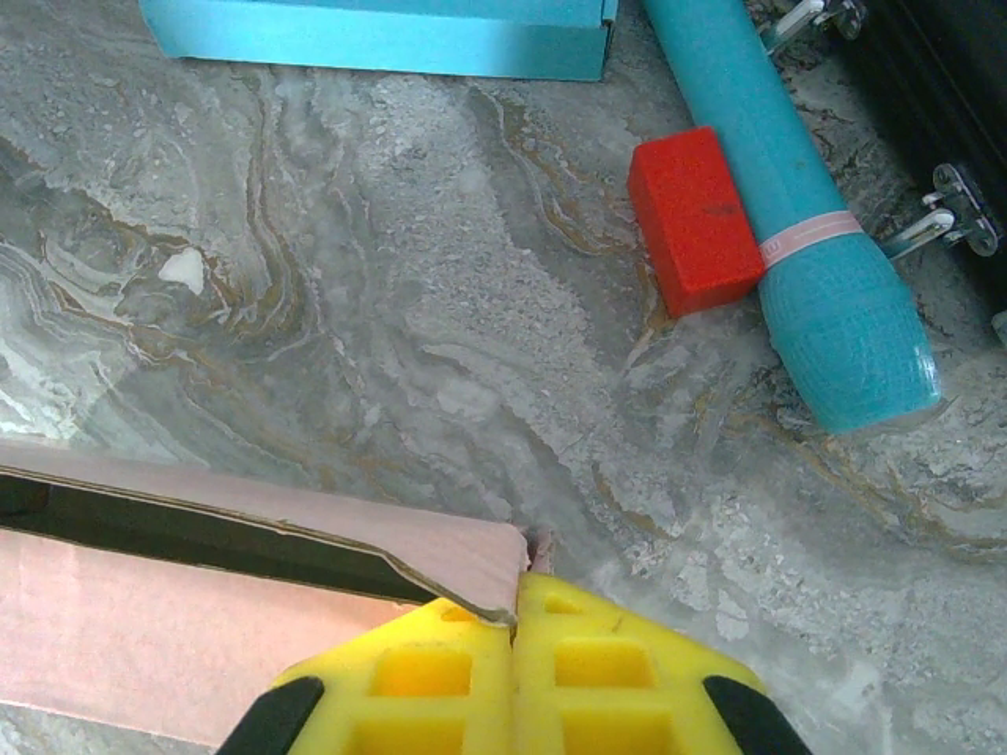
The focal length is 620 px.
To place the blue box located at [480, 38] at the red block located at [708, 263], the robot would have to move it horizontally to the right in the image.
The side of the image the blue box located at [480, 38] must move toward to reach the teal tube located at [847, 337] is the right.
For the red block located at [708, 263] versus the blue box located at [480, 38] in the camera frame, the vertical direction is down.
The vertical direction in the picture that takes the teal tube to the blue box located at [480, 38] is up.
